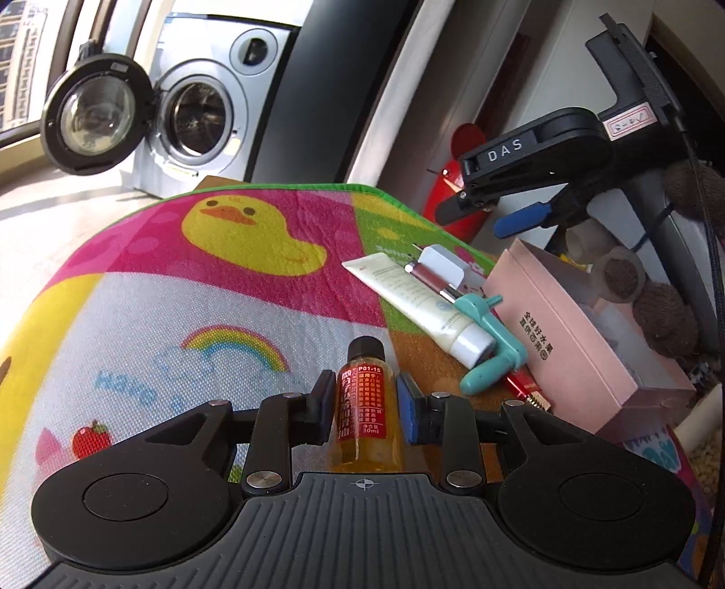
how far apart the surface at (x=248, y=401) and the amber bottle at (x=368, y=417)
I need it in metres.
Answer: 0.056 m
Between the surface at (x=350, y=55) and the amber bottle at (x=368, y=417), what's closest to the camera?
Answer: the amber bottle at (x=368, y=417)
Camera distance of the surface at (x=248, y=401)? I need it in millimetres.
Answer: 142 mm
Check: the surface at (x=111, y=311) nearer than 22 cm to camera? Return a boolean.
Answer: true
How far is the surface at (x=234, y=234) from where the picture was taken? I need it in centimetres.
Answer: 24.7 cm
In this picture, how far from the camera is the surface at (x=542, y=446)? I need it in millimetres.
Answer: 65 mm
